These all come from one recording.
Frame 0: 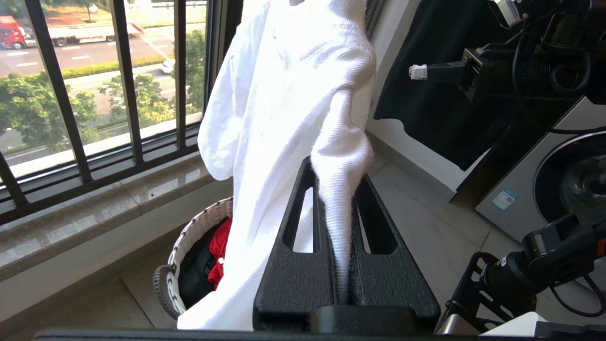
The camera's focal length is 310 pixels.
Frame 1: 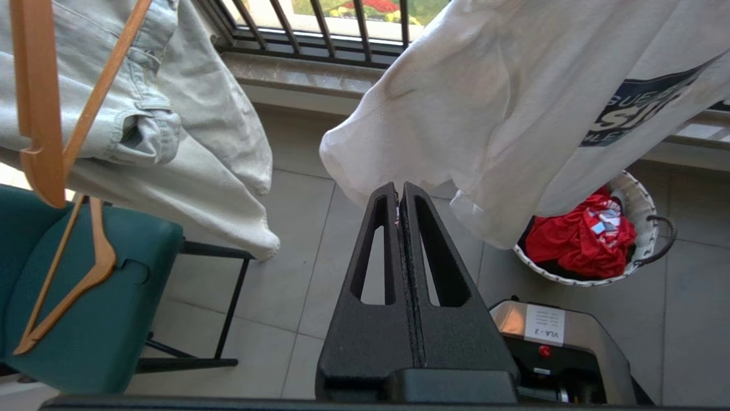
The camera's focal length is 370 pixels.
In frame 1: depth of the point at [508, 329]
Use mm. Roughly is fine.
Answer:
966 mm
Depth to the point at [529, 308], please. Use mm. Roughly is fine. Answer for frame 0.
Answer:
636 mm
